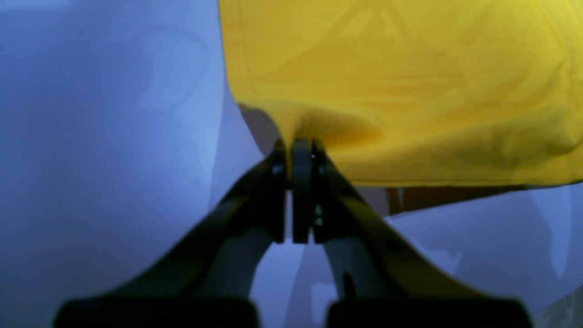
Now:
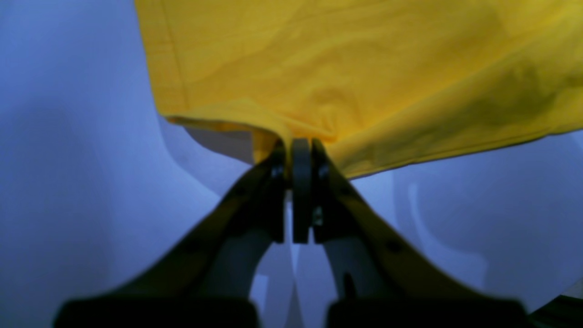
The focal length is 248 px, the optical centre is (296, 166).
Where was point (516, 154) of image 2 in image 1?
[497, 202]
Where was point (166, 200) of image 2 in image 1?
hidden
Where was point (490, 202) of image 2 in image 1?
[477, 234]
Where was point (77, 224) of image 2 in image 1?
[157, 207]
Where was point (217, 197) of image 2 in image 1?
hidden
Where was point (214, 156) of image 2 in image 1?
hidden
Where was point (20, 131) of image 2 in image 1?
[118, 125]
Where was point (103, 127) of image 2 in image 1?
[189, 133]
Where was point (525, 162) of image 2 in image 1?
[503, 209]
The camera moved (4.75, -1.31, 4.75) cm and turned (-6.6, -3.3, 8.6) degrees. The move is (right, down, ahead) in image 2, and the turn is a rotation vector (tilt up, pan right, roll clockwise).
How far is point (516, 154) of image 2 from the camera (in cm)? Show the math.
In image 1: (497, 202)
Lens distortion: small
Corrected for the turn = (497, 202) rotated by (6.6, 3.3, -8.6) degrees = (522, 141)
Disparity in y = 141 - 154 = -13 px
Pixels from centre = 141 - 166 = -25 px
Depth = (focal length * move down - pixels from centre * move ahead) / disparity = (248 * (-1.31) - (-25) * 4.75) / (-13) = (-324.88 - (-118.75)) / (-13) = -206.13 / (-13) = 15.9 cm
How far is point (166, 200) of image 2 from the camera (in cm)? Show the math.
In image 1: hidden, so can't triangulate
Estimated depth ≈ 16.1 cm
